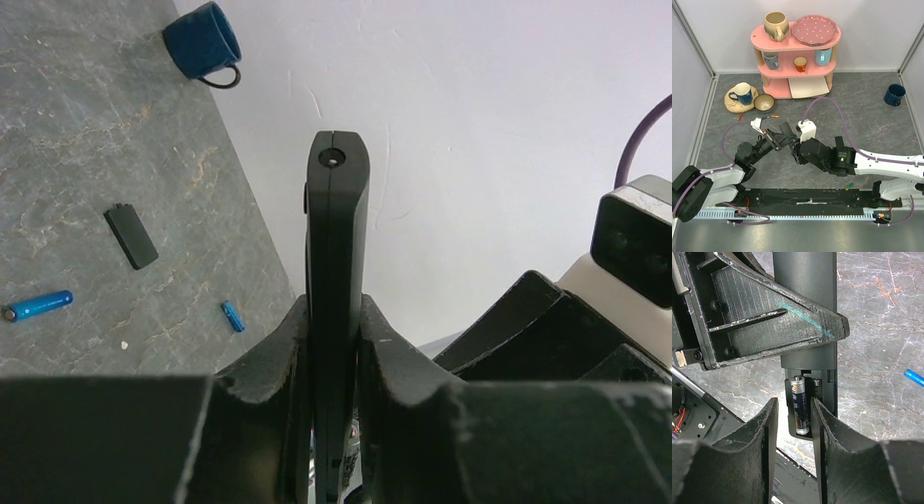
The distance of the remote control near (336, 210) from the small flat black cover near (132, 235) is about 345 mm.
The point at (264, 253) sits 707 mm from the camera.
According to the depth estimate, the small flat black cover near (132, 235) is 367 mm from the camera.
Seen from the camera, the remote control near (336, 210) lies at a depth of 78 mm.
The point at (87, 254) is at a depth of 313 mm.
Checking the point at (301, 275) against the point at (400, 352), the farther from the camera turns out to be the point at (301, 275).
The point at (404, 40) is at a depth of 727 mm.
